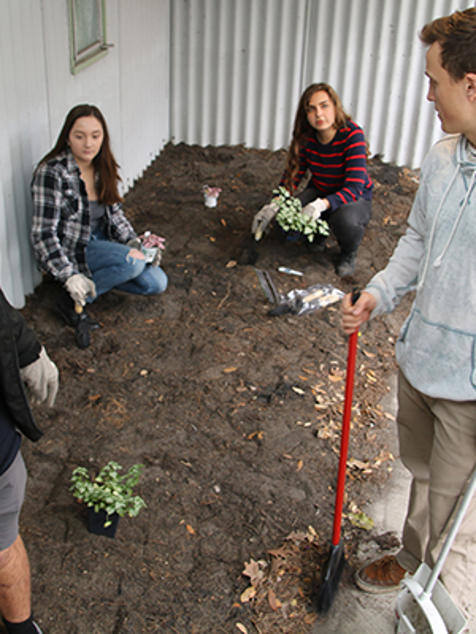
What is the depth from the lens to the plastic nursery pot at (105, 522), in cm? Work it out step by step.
Edge pixels: (87, 518), (118, 525)
Actual size parallel to the image plane ≈ 14.1 cm
Size in the image = √((118 − 87)² + (525 − 518)²) = 32 px
Focal length ≈ 720 px
Depth = focal length × actual size / size in the image = 720 × 14.1 / 32 = 317.2 cm
